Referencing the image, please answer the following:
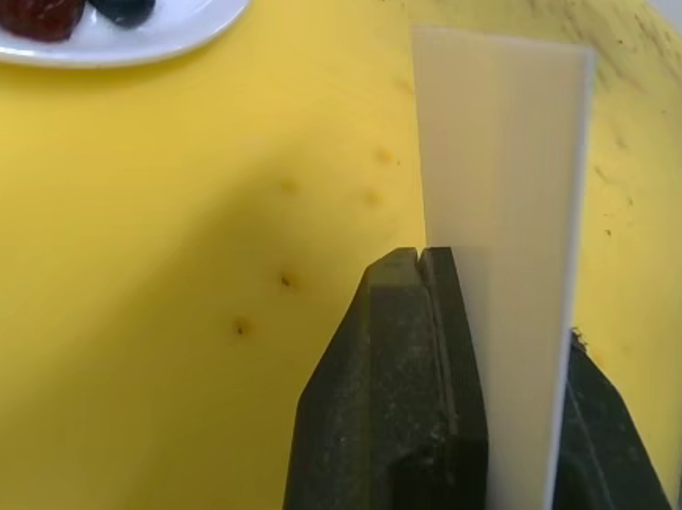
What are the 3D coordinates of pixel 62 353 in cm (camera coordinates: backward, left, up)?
(-10.1, 4.3, -1.5)

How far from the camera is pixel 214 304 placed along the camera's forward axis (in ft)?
0.391

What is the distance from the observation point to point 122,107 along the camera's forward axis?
0.421 ft

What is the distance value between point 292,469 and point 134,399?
0.169ft

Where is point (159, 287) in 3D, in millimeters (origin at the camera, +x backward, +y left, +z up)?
(-115, 32, -6)

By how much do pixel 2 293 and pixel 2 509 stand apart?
0.031 m

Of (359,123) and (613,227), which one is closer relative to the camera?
(359,123)

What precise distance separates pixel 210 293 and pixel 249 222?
0.76 inches

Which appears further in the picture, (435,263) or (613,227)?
(613,227)

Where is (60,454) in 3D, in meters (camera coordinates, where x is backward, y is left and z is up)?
(-0.094, 0.040, -0.029)

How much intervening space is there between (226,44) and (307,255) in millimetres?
60

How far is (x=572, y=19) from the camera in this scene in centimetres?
28.4

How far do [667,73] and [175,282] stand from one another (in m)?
0.302

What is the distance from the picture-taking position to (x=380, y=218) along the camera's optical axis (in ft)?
0.502

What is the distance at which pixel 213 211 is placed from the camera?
0.421 feet

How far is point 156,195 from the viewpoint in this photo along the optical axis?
0.123 meters

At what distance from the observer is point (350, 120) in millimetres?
165

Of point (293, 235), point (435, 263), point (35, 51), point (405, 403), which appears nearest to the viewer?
point (405, 403)

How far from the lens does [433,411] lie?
0.061 metres

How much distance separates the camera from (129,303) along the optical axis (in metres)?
0.111

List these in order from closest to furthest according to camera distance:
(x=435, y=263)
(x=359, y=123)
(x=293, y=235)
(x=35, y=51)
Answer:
(x=435, y=263)
(x=35, y=51)
(x=293, y=235)
(x=359, y=123)

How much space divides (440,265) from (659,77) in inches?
11.23

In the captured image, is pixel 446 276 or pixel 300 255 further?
pixel 300 255
